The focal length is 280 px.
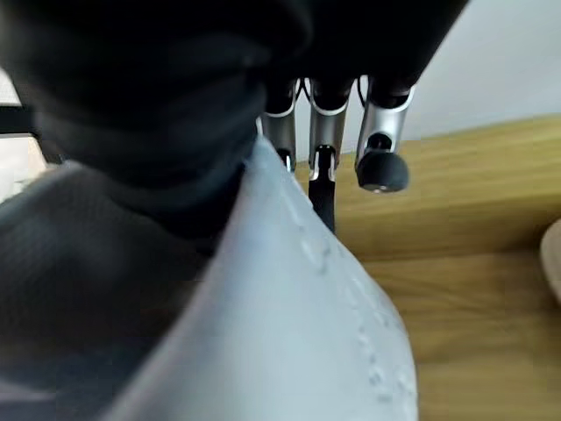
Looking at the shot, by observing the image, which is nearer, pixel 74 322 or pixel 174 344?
pixel 174 344

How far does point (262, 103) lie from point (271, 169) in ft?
0.07

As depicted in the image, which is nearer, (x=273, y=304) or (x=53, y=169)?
(x=273, y=304)

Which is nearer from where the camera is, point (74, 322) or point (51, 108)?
point (51, 108)

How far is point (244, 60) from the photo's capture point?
0.07 m

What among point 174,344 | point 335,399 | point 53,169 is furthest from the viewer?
point 53,169

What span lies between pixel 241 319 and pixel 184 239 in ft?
0.09

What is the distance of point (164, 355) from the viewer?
4.4 centimetres

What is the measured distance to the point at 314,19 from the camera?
5.0cm

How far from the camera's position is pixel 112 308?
0.224 feet

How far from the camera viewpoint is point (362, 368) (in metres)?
0.07

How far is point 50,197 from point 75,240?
0.059 feet

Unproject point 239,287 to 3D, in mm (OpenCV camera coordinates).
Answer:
(-5, 11, 48)

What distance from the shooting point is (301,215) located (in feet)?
0.23

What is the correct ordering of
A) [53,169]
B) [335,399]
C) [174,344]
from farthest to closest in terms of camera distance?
[53,169]
[335,399]
[174,344]

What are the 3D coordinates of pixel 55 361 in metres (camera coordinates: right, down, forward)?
(-0.048, 0.031, 0.061)

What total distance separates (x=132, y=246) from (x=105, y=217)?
1.2 centimetres

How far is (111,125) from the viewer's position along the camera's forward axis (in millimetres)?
41

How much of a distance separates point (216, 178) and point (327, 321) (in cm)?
4.1

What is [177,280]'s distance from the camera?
6.9cm

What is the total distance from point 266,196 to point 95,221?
0.173 ft

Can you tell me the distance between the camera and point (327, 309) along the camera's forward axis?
66 mm

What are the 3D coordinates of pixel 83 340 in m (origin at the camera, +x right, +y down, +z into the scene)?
(-0.043, 0.027, 0.064)
